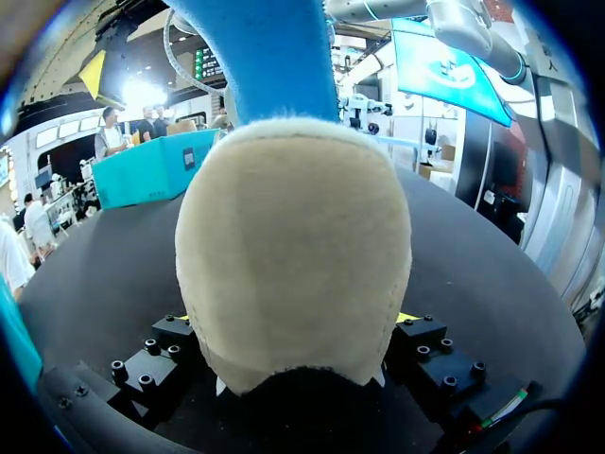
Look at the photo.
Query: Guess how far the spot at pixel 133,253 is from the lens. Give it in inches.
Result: approx. 7.8 in
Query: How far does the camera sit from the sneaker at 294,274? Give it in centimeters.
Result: approx. 4.4 cm
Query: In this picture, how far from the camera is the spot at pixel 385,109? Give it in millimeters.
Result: approx. 2339 mm
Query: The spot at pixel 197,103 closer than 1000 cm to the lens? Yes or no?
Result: yes
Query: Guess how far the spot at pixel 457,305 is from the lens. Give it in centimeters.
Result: approx. 12.6 cm
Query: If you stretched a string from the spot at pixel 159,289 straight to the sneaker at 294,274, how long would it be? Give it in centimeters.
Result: approx. 17.7 cm
